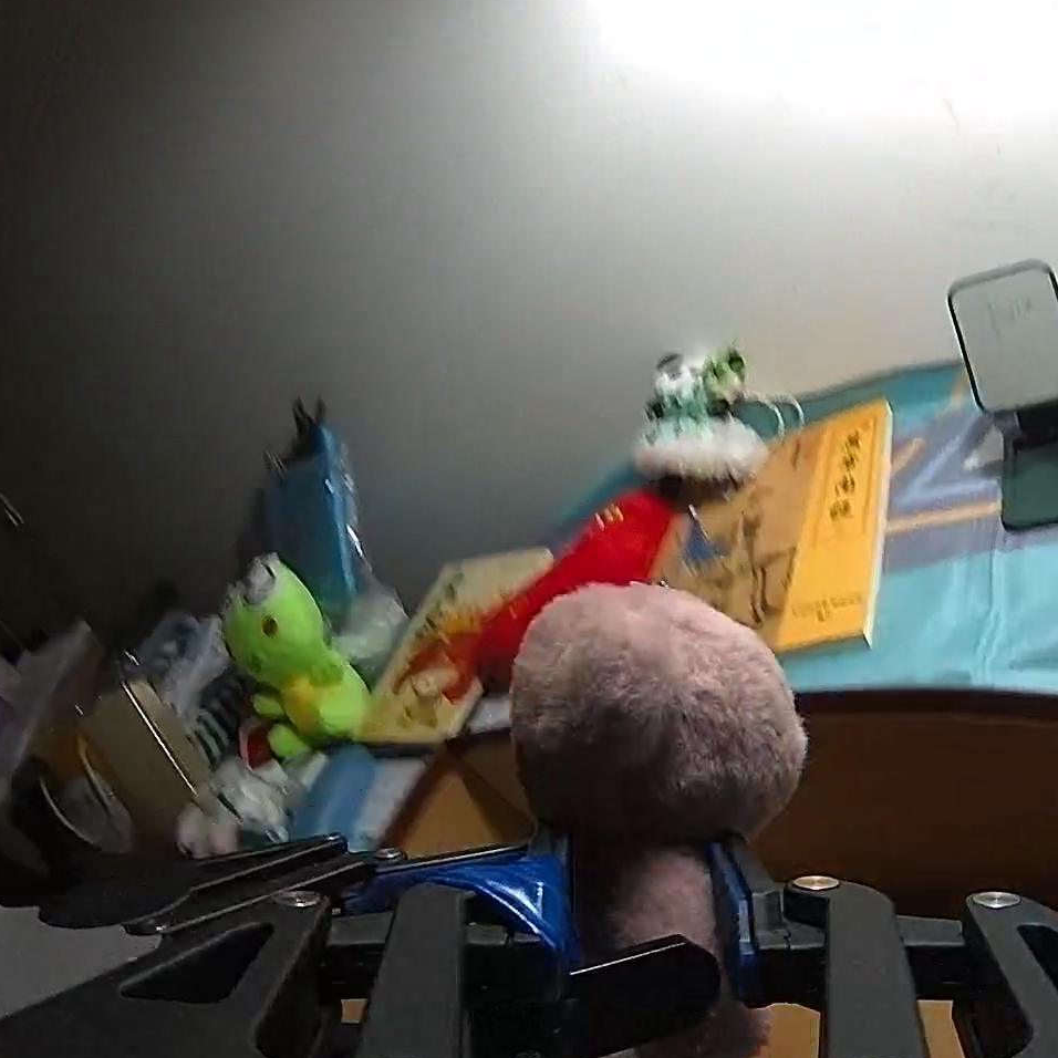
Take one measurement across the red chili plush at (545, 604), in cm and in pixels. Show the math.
Physical size ≈ 19.3 cm
Endpoints: (476, 659), (673, 506)
Apparent size = √((673 − 476)² + (659 − 506)²) = 249 px
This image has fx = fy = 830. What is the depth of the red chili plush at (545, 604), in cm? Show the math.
Distance = focal length × physical size / apparent size = 830 × 19.3 / 249 = 64.3 cm
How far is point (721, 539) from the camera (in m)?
0.58
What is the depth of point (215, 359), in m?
0.79
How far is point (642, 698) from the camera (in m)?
0.12
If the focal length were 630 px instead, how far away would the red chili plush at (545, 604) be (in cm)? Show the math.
Distance = focal length × physical size / apparent size = 630 × 19.3 / 249 = 48.8 cm
